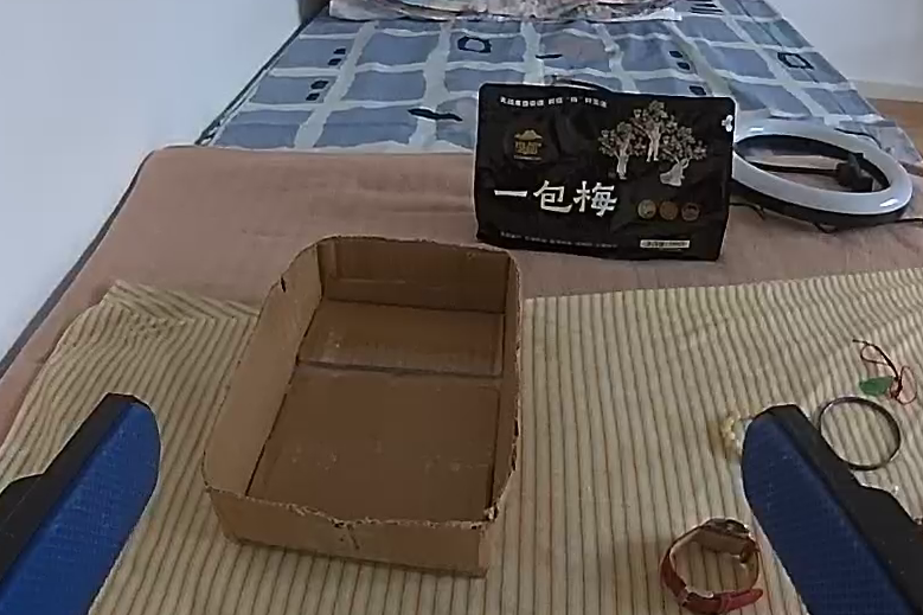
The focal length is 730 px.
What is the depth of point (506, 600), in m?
0.37
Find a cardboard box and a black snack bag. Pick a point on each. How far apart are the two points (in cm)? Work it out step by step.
Cardboard box: at (365, 435), depth ≈ 47.6 cm
Black snack bag: at (575, 167), depth ≈ 65.1 cm
Difference in the image plane ≈ 25.5 cm
Depth difference = 65.1 - 47.6 = 17.5 cm
Distance = sqrt(difference in the image plane^2 + depth difference^2) = sqrt(25.5^2 + 17.5^2) = 30.9 cm
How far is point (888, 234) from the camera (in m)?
0.68
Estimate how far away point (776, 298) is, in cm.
59.3
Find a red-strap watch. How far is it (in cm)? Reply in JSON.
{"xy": [726, 537], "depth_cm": 38.3}
